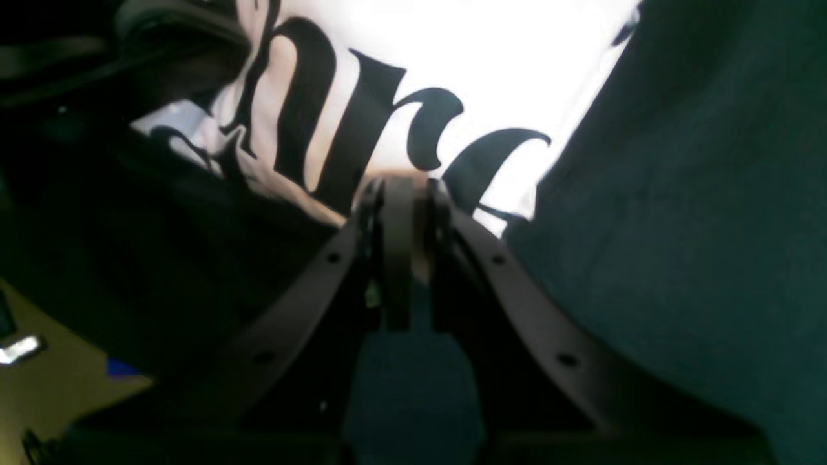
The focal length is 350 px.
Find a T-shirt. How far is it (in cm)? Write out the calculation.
Position in the image: (426, 88)
Endpoints: (145, 117), (581, 117)
Size in pixels = 581 - 145 = 436 px
True size ≈ 19.4 cm
Depth = focal length · true size / size in pixels = 350 · 19.4 / 436 = 15.6 cm
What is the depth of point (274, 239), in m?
0.172
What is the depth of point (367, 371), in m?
0.184
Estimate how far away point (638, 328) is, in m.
0.154
